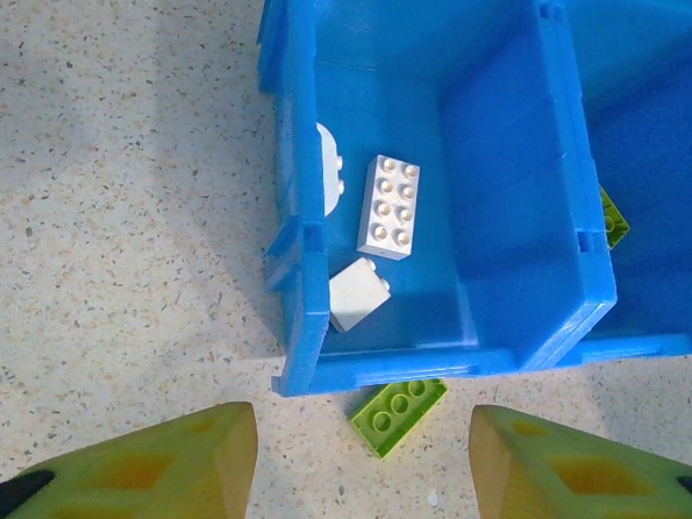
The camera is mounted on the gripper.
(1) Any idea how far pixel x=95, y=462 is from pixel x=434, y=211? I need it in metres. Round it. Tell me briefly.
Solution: Straight-line distance, pixel x=95, y=462 to pixel x=434, y=211: 0.29 m.
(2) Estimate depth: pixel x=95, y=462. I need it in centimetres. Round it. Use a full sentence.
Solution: The camera sees pixel x=95, y=462 at a depth of 7 cm.
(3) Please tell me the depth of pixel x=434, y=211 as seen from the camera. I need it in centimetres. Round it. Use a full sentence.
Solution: Pixel x=434, y=211 is at a depth of 33 cm.
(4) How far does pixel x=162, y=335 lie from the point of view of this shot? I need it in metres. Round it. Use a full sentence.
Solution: The camera sees pixel x=162, y=335 at a depth of 0.26 m.
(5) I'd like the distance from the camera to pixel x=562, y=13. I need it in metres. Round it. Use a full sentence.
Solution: Pixel x=562, y=13 appears at a camera distance of 0.26 m.
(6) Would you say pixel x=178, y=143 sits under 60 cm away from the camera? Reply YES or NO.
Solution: YES.
